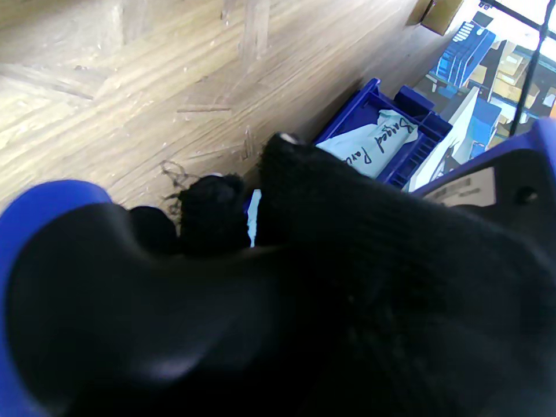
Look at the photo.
From where the picture was taken, the surface at <127, 122> is about 172 mm away.
The surface at <115, 87> has a depth from the camera of 153 mm.
Looking at the surface at <420, 120> and the surface at <438, 79>, the camera sits closer to the surface at <420, 120>.
